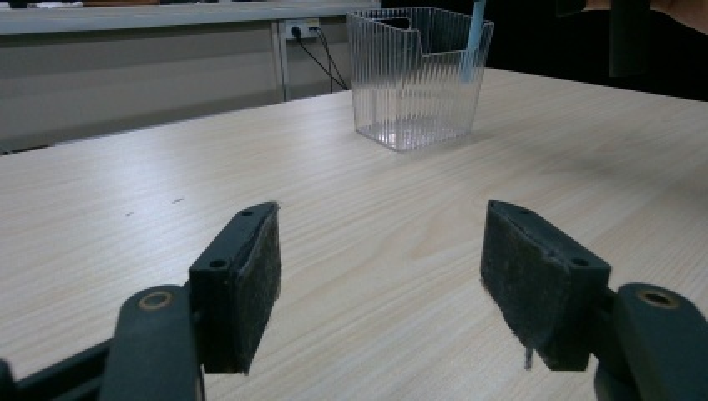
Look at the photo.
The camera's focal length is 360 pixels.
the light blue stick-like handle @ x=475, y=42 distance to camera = 13 inches
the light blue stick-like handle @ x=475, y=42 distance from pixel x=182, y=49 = 52 inches
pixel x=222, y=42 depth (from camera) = 56 inches
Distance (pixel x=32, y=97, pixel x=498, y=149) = 57 inches
